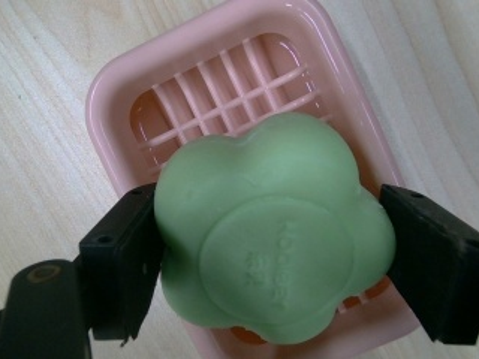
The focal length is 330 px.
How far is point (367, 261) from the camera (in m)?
0.070
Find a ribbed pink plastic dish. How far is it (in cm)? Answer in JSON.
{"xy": [252, 63], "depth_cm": 11.3}
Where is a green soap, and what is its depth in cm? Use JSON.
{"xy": [276, 228], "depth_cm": 6.4}
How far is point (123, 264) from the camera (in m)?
0.065
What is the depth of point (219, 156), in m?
0.067
